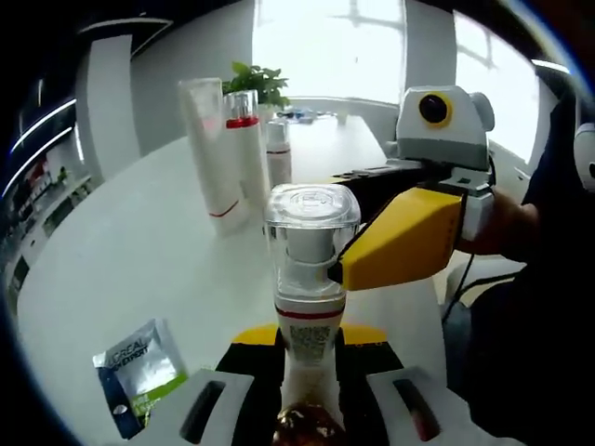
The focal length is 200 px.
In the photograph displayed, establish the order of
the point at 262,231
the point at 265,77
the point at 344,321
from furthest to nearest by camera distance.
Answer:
1. the point at 265,77
2. the point at 262,231
3. the point at 344,321

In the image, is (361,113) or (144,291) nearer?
(144,291)

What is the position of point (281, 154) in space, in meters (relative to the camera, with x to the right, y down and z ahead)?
(-0.032, -0.098, 0.229)

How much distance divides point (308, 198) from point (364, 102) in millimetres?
2243

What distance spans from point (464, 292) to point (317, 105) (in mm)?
2162

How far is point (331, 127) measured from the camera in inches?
32.66

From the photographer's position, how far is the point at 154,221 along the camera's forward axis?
0.26m

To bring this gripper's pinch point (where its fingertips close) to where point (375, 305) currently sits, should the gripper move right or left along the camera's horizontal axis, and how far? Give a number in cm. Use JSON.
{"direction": "right", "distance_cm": 6.4}

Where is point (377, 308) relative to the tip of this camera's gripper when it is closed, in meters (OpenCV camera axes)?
(0.066, 0.015, 0.035)

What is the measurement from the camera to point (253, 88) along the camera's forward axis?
2.242 ft

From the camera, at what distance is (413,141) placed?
122 millimetres

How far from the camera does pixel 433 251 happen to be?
0.170ft

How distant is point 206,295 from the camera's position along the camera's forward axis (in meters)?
0.17

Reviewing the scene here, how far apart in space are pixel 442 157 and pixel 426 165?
0.01m

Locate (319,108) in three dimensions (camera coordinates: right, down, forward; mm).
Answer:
(137, -1373, 1831)

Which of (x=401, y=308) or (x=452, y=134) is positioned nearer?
(x=452, y=134)

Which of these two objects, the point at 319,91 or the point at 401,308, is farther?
the point at 319,91

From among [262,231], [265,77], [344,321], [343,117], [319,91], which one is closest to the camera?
[344,321]

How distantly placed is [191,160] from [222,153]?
0.44 m

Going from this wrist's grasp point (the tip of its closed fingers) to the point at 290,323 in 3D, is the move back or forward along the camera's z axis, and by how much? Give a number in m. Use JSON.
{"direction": "back", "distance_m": 0.049}

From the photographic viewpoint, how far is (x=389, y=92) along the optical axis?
1610mm

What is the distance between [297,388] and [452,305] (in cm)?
35.4

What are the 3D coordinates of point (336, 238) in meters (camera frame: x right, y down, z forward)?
(0.008, 0.001, 0.056)

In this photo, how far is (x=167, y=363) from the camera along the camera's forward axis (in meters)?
0.11

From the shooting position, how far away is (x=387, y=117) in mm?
1738

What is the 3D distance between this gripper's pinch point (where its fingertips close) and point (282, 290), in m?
0.07

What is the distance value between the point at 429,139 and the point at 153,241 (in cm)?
34.0
